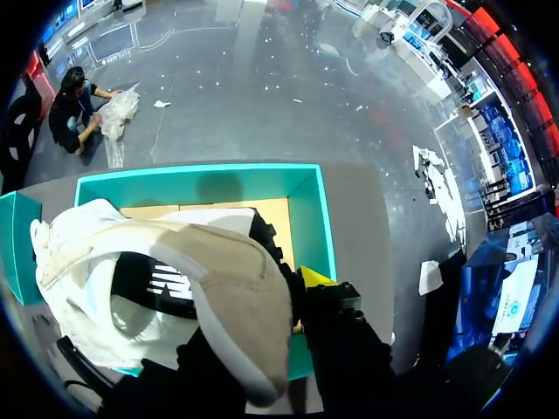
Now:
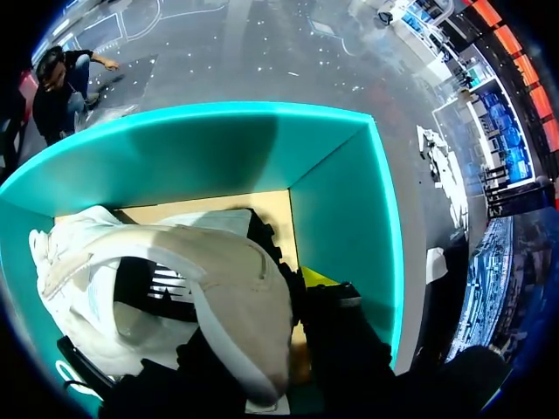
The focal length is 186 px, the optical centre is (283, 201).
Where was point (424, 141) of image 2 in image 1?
[420, 160]
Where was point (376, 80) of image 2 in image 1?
[376, 103]
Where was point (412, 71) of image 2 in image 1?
[413, 90]
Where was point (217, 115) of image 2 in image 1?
[264, 166]
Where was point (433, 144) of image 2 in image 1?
[429, 162]
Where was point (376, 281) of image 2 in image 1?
[320, 229]
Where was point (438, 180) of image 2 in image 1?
[433, 196]
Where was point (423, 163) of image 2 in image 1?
[417, 181]
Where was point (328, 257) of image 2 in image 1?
[305, 227]
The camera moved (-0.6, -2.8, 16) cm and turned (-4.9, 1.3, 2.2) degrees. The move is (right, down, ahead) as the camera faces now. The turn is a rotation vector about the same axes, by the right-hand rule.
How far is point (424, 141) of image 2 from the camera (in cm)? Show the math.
In image 1: (420, 160)
Lens distortion: too large to triangulate
Depth by eye ~ 159.3 cm
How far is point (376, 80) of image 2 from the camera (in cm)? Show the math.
In image 1: (376, 103)
Lens distortion: too large to triangulate
Depth by eye ~ 152.7 cm
